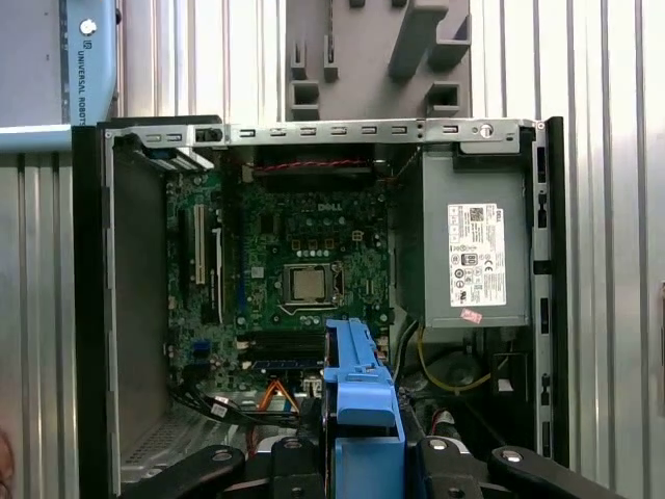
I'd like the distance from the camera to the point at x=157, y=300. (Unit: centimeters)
Approx. 43 cm.

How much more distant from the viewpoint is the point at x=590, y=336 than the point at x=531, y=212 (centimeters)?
Approx. 16 cm.

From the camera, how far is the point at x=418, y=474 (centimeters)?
Approx. 11 cm.

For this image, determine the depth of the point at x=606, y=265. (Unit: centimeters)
Approx. 47 cm.

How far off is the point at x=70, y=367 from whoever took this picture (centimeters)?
Approx. 47 cm.

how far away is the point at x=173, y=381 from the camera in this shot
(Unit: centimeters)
Approx. 43 cm.

